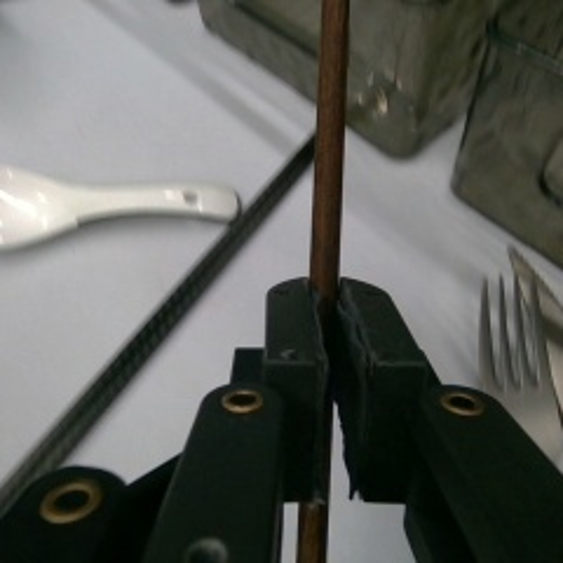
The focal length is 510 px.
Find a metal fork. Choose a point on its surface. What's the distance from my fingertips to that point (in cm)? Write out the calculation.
Where the fingertips would meet: pixel (312, 311), depth ≈ 11.2 cm
Metal fork: pixel (514, 376), depth ≈ 17.5 cm
Forward = object depth - fingertip depth = 17.5 - 11.2 = 6.3 cm
Right of the fingertips ≈ 7.5 cm
Down from the fingertips ≈ 2.6 cm
Straight-line distance = sqrt(forward^2 + right^2 + down^2) = sqrt(6.3^2 + 7.5^2 + 2.6^2) = 10.1 cm
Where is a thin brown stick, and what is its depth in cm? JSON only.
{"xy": [331, 76], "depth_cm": 9.1}
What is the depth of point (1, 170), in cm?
23.1
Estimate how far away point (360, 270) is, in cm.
20.2
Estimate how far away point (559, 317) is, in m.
0.182
